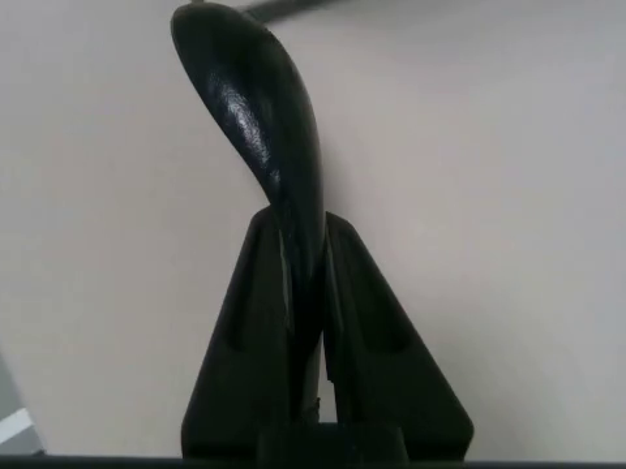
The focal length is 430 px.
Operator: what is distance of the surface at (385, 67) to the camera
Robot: 8.9 in
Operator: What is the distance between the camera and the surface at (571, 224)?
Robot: 9.0 in
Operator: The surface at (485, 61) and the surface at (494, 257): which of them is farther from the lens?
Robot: the surface at (485, 61)
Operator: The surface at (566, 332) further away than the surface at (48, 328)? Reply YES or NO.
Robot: YES
